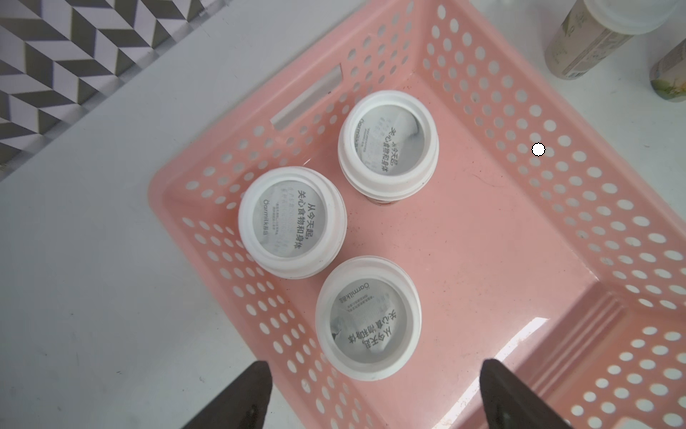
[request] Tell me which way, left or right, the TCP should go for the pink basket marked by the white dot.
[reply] Right.
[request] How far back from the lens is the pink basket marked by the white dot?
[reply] About 20.5 centimeters.
